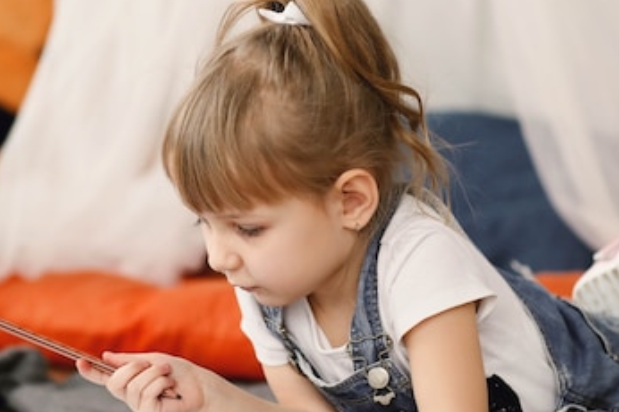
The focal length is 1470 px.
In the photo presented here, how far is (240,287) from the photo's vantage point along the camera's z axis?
1253 millimetres

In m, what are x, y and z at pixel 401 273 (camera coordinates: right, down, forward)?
(0.08, 0.06, 1.23)

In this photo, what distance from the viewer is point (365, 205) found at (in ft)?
4.08

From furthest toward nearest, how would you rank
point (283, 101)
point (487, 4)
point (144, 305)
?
1. point (487, 4)
2. point (144, 305)
3. point (283, 101)

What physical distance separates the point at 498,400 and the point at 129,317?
788mm

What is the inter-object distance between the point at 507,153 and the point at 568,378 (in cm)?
113

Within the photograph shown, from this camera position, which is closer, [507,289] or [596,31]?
[507,289]

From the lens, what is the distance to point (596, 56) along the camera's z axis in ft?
7.66

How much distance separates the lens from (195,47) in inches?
84.4

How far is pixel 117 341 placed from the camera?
78.7 inches

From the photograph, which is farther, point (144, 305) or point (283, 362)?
point (144, 305)

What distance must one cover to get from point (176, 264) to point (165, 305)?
149 millimetres

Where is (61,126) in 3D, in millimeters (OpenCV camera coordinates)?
(-373, -120, 2203)

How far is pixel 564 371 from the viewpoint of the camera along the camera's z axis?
1.38m

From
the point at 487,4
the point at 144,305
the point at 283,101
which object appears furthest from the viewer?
the point at 487,4

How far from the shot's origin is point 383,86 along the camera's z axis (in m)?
1.24

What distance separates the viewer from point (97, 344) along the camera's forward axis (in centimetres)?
201

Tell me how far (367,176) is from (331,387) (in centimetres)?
21

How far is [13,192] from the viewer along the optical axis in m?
2.21

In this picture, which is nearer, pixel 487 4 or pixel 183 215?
pixel 183 215

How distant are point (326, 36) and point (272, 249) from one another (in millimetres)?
182

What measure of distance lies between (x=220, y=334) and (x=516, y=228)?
598 mm

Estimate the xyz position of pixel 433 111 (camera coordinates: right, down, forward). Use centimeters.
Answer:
(22, -17, 262)
